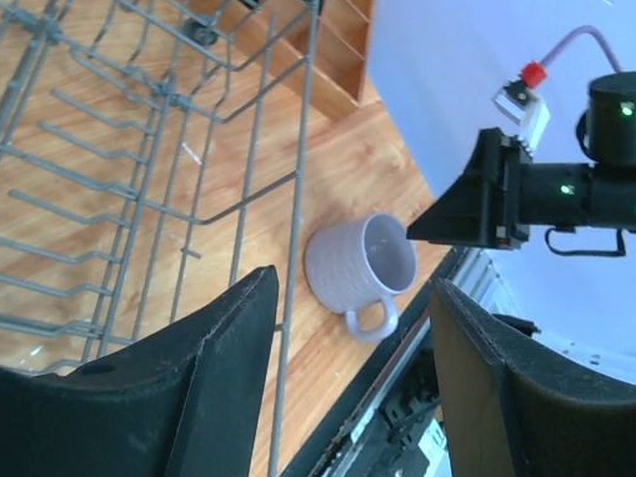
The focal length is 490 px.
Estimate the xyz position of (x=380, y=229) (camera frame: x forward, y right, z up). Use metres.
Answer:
(0.552, 0.072, 0.011)

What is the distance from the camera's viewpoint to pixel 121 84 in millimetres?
436

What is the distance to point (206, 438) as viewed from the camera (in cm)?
8.4

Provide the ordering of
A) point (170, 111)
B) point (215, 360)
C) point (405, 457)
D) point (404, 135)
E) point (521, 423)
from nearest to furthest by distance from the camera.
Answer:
1. point (521, 423)
2. point (215, 360)
3. point (170, 111)
4. point (405, 457)
5. point (404, 135)

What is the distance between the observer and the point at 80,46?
407mm

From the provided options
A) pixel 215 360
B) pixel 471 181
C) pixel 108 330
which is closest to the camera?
pixel 215 360

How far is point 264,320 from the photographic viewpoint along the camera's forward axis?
0.13 metres

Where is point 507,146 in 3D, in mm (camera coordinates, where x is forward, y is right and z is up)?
(408, 164, 79)

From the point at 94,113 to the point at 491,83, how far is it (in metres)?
0.56

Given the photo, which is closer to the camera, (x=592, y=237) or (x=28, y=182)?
(x=28, y=182)

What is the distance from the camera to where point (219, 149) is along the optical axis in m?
0.51

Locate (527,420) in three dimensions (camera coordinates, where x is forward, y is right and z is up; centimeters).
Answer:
(6.1, 2.7, -2.3)

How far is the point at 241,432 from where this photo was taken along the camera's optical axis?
4.30 inches

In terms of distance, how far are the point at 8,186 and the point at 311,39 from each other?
25.2 centimetres

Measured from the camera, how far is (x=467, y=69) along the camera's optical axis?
734 mm

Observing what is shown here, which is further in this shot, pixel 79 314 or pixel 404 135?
pixel 404 135

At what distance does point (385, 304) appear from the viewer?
1.673ft

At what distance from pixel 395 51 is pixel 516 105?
0.40m

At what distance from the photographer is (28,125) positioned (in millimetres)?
384

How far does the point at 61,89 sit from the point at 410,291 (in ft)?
1.53

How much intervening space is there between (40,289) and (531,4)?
0.68 meters

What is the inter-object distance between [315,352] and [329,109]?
1.029 ft

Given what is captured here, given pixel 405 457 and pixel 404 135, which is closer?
pixel 405 457
